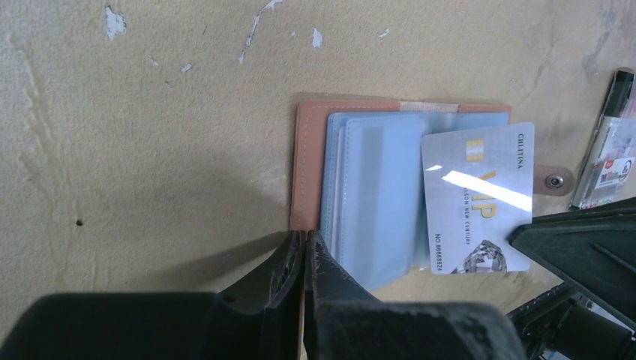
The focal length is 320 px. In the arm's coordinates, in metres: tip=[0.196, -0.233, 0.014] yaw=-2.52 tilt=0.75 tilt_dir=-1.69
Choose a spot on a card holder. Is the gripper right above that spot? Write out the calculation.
Card holder: at (309, 150)
Going straight down, the gripper lands at: (297, 231)
Offset right in the picture ~ 0.004 m
Offset up in the picture ~ 0.039 m
Picture right, in the arm's axes = (cos(yaw), sin(yaw)) = (cos(-2.52), sin(-2.52)) = (-0.813, -0.582)
Picture up, in the arm's axes = (-sin(yaw), cos(yaw)) = (0.582, -0.813)
Move = offset right * picture right + offset up * picture up = 0.004 * (-0.813, -0.582) + 0.039 * (0.582, -0.813) = (0.019, -0.034) m
Goal = tip + move = (0.196, -0.233) + (0.019, -0.034) = (0.215, -0.267) m
Distance to move = sqrt(0.019**2 + (-0.034)**2) = 0.039 m
Lined up (within 0.02 m)? 0.039 >= 0.02, so no
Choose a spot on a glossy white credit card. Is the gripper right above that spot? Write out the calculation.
Glossy white credit card: at (480, 199)
Going straight down, the gripper lands at: (297, 231)
Offset right in the picture ~ 0.094 m
Offset up in the picture ~ 0.009 m
Picture right, in the arm's axes = (cos(yaw), sin(yaw)) = (cos(-2.52), sin(-2.52)) = (-0.813, -0.582)
Picture up, in the arm's axes = (-sin(yaw), cos(yaw)) = (0.582, -0.813)
Move = offset right * picture right + offset up * picture up = 0.094 * (-0.813, -0.582) + 0.009 * (0.582, -0.813) = (-0.071, -0.062) m
Goal = tip + move = (0.196, -0.233) + (-0.071, -0.062) = (0.125, -0.295) m
Distance to move = sqrt((-0.071)**2 + (-0.062)**2) = 0.094 m
Lined up (within 0.02 m)? 0.094 >= 0.02, so no
